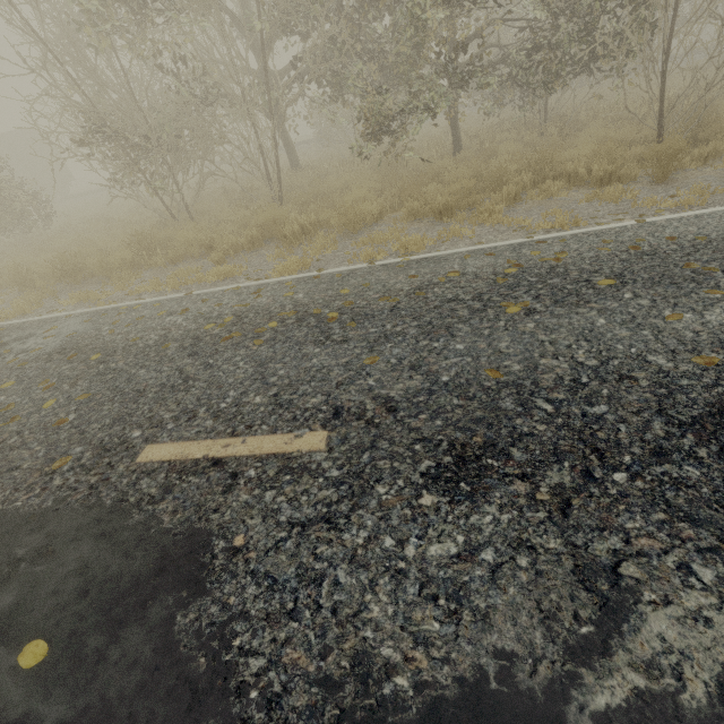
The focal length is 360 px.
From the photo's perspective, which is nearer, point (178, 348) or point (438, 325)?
point (438, 325)

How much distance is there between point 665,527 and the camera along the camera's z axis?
5.56 feet

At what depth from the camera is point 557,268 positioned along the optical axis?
13.4ft

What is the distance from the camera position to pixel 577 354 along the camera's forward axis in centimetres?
278

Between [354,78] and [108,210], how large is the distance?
15356 millimetres

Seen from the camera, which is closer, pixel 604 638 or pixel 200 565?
pixel 604 638

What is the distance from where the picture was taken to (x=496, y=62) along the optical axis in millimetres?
10219

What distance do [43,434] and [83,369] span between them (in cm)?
119

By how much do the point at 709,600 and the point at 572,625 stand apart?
550 millimetres

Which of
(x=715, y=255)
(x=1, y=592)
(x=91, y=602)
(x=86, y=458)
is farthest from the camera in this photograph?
(x=715, y=255)

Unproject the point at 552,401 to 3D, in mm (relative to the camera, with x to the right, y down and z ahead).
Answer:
(1287, 263, 2443)

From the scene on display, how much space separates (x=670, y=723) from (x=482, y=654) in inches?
23.8

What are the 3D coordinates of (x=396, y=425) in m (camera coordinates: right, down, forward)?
(0.24, 0.45, 2.54)

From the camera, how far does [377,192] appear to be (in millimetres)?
9992

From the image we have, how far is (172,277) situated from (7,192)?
11.3m

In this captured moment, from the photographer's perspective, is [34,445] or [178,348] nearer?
[34,445]

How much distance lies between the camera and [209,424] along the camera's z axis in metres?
2.95

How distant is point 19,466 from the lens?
9.82ft

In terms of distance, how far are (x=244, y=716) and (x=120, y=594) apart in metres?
0.99

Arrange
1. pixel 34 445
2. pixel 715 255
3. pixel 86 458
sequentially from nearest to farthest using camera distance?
1. pixel 86 458
2. pixel 34 445
3. pixel 715 255

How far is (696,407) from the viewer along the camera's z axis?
7.14 ft

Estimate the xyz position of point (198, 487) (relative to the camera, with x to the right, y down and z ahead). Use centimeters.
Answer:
(-110, 84, 245)

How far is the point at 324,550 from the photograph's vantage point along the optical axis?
6.32ft
